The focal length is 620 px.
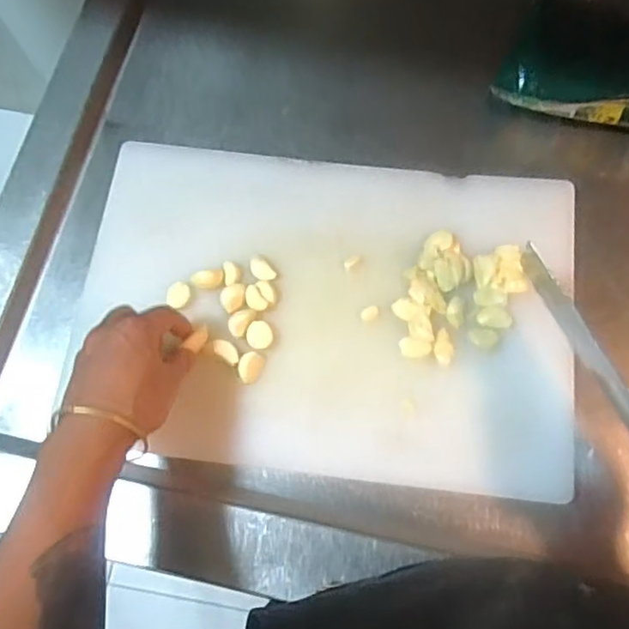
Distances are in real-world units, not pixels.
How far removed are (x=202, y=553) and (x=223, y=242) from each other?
0.964 feet

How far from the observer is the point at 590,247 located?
0.603m

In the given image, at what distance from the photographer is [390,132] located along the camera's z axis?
0.655 meters

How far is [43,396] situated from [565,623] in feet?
1.560

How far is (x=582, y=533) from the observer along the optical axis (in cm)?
51.7

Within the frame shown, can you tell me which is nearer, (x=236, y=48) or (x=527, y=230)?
(x=527, y=230)

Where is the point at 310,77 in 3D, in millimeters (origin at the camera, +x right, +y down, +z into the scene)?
(-4, -254, 670)

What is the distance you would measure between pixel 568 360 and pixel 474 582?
27.4cm

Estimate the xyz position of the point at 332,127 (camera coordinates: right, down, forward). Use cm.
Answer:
(1.9, -19.7, 65.7)

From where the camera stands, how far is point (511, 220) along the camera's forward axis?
1.912 feet

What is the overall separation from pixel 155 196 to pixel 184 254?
2.81 inches

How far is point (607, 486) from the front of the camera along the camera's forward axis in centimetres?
52.3

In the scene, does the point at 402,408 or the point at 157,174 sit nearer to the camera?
the point at 402,408

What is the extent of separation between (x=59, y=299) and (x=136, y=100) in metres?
0.230

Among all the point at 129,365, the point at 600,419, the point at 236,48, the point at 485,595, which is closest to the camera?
the point at 485,595

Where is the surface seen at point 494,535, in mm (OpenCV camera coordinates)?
(152, 185, 519)

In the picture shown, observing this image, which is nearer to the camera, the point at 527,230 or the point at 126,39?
the point at 527,230

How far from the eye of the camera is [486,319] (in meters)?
0.560

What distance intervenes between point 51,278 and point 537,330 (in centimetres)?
45.7

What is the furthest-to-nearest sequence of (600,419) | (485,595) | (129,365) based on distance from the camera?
(600,419)
(129,365)
(485,595)

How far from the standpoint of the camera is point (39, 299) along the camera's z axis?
1.977 feet

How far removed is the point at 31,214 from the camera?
2.058 ft

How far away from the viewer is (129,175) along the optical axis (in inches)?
25.26
